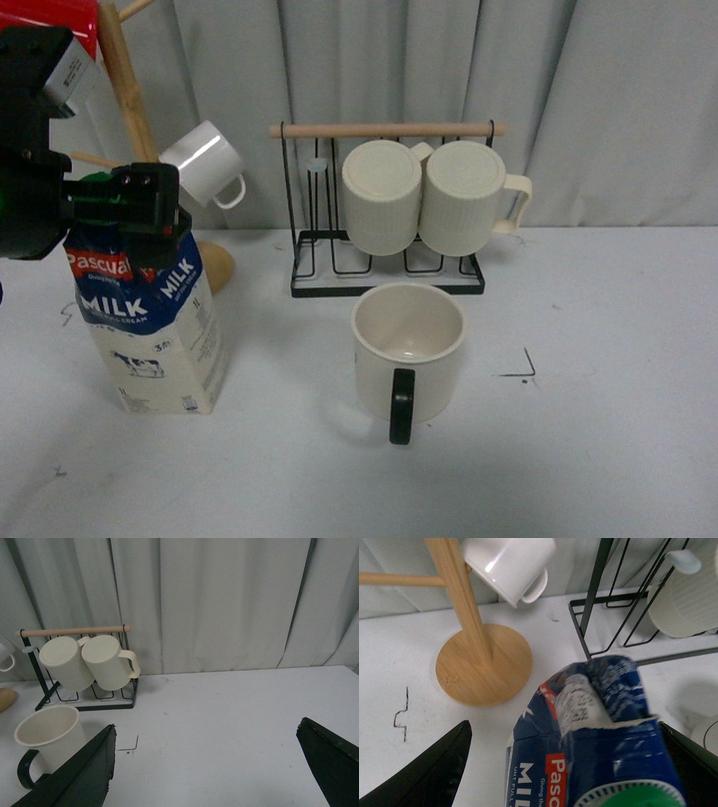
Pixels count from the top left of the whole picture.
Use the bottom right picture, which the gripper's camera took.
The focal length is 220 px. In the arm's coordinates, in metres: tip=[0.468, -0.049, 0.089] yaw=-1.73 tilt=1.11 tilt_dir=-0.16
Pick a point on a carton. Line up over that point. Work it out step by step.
Carton: at (606, 733)
Where the gripper would land: (558, 723)
Offset right in the image ≈ 0.007 m
Offset up in the image ≈ -0.020 m
Image right, in the arm's axes = (cos(yaw), sin(yaw)) = (cos(-1.73), sin(-1.73)) = (-0.159, -0.987)
Image up, in the arm's axes = (-sin(yaw), cos(yaw)) = (0.987, -0.159)
Move = offset right * image right + offset up * image up = 0.007 * (-0.159, -0.987) + (-0.020) * (0.987, -0.159) = (-0.021, -0.004) m
Target = tip + move = (0.468, -0.049) + (-0.021, -0.004) = (0.447, -0.053) m
Distance to move = sqrt((-0.021)^2 + (-0.004)^2) = 0.021 m
Lined up to begin with (within 0.02 m)? 0.021 >= 0.02, so no
